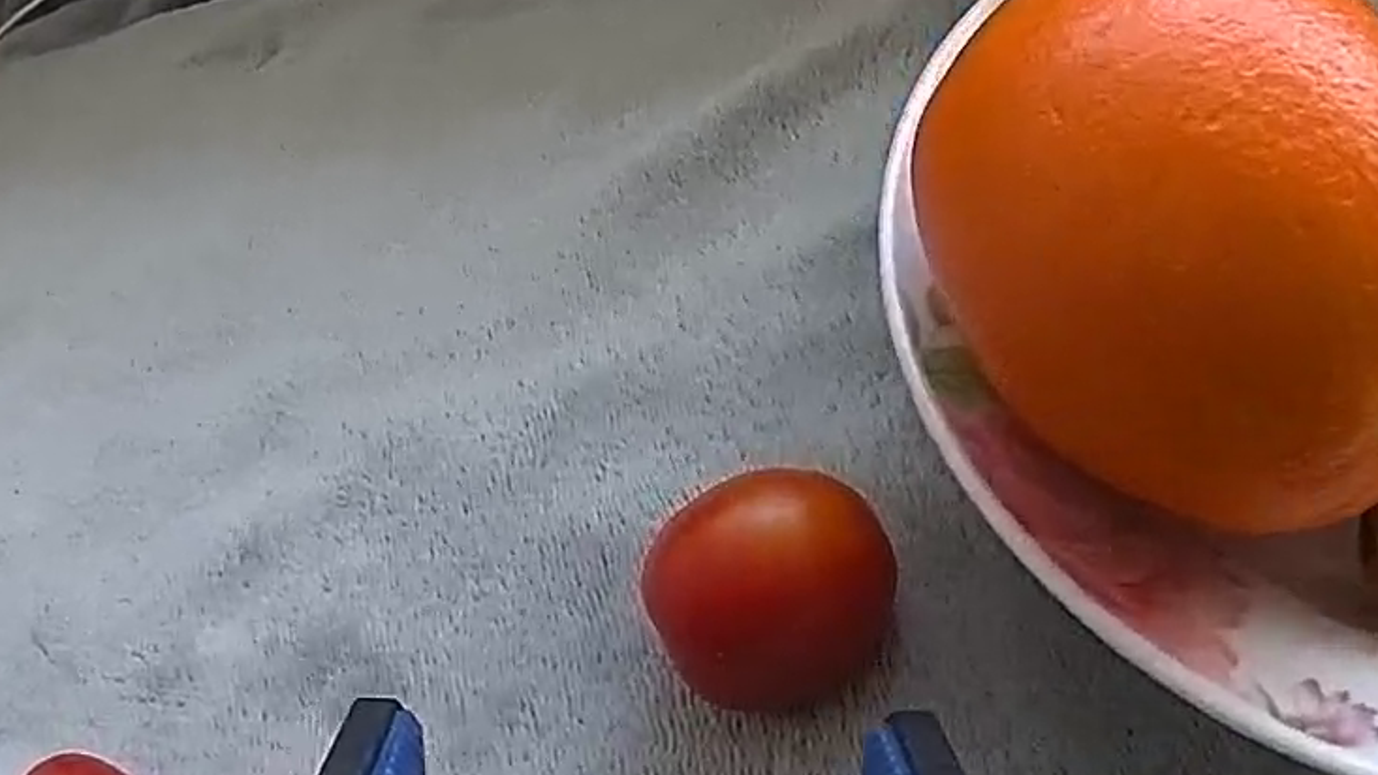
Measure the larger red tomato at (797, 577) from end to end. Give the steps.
True size ≈ 3.1 cm
Edge pixels: (662, 645), (884, 534)
Size in pixels = √((884 - 662)² + (645 - 534)²) = 248 px
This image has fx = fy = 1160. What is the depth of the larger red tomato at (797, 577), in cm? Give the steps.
Distance = focal length · true size / size in pixels = 1160 · 3.1 / 248 = 14.5 cm
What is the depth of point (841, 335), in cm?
18.5
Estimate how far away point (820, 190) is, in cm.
20.4
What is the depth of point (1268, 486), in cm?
10.0
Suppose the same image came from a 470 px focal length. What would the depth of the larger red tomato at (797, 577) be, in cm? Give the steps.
Distance = focal length · true size / size in pixels = 470 · 3.1 / 248 = 5.9 cm
